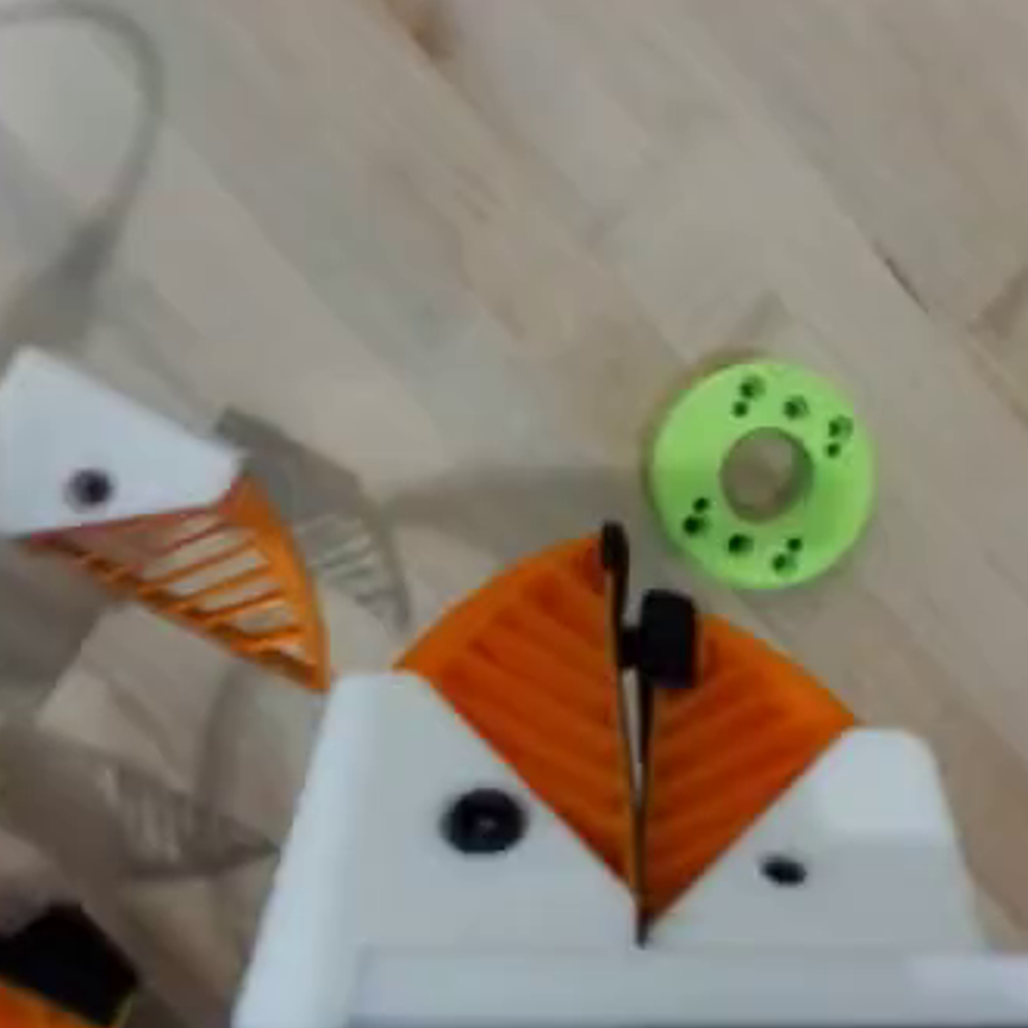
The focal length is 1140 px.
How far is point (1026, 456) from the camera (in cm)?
47.2
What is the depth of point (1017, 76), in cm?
46.2
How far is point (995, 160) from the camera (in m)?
0.46
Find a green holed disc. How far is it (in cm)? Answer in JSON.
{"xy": [761, 462], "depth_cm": 45.6}
